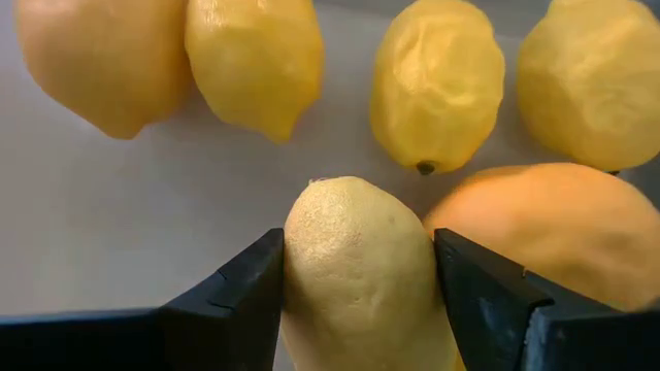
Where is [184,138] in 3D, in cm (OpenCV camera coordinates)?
(-7.0, -2.2, 15.3)

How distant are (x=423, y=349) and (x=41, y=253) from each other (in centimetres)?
16.4

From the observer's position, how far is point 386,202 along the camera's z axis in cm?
10.2

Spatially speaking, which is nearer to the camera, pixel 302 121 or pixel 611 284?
pixel 611 284

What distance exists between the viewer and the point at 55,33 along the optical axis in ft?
0.34

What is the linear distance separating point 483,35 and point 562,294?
3.65 inches

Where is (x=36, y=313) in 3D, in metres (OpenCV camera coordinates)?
(-0.130, 0.055, 0.144)

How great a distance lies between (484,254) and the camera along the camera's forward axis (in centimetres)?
8.5

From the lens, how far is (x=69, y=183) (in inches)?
5.88

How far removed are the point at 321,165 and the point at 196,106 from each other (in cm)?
6.4

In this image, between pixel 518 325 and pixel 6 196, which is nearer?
pixel 518 325

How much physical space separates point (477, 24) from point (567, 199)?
0.223 feet

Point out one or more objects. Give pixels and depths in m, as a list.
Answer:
- yellow lemon (356, 269): 0.090 m

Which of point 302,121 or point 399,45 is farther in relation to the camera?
point 302,121

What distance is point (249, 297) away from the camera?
0.07 meters

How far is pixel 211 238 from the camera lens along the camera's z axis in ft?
0.49

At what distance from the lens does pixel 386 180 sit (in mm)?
154

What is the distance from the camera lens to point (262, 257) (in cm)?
8.2
